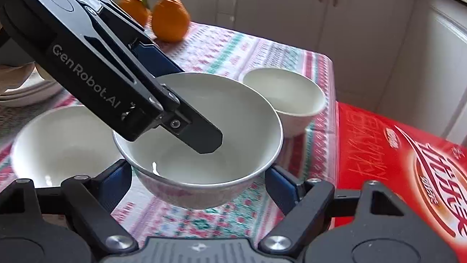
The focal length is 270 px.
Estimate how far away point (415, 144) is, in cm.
33.5
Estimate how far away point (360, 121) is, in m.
0.381
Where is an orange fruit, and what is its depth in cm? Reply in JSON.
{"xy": [170, 18], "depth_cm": 50.5}
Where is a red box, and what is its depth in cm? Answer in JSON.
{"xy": [419, 153], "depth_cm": 31.7}
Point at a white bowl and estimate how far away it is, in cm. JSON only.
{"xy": [297, 98], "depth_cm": 35.3}
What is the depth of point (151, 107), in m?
0.103
